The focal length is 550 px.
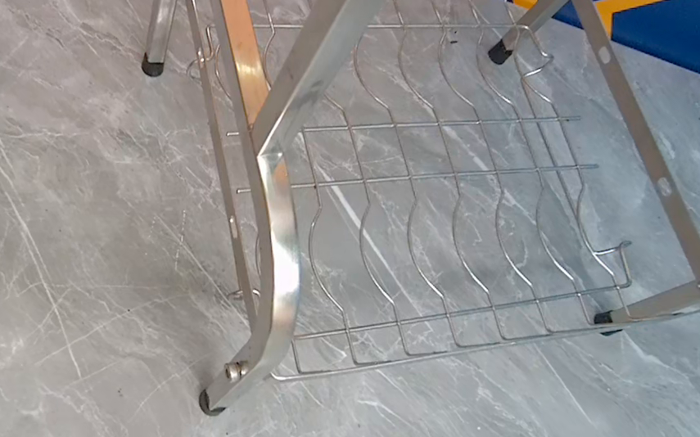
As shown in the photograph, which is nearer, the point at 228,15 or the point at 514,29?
the point at 228,15

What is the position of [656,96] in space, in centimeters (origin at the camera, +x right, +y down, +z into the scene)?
(26.5, -9.9, 63.3)

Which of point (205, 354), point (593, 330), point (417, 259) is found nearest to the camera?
point (205, 354)

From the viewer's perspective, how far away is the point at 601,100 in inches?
23.50

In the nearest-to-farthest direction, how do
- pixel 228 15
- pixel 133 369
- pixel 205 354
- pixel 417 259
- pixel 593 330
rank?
pixel 228 15, pixel 133 369, pixel 205 354, pixel 417 259, pixel 593 330

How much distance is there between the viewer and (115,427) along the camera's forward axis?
27.8cm

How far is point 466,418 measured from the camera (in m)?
0.39

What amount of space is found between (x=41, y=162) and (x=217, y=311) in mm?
145

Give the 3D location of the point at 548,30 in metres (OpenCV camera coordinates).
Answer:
(0.168, -0.158, 0.608)

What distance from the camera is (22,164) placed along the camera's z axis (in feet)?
1.02

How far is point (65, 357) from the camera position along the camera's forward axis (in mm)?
279

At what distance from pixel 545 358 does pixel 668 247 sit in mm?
171

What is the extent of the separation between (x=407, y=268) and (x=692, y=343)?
241mm

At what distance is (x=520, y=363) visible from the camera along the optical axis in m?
0.43

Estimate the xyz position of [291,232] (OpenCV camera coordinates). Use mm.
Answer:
(-23, 5, 208)

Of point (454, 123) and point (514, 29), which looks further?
point (514, 29)

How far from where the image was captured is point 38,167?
1.040ft

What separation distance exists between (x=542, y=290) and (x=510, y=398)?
0.290 ft

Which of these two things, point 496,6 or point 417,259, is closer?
point 417,259

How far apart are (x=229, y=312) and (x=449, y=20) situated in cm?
33.9

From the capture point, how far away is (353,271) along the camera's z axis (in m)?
0.40

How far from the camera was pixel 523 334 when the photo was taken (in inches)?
17.34

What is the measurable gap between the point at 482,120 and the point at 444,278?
14.9cm
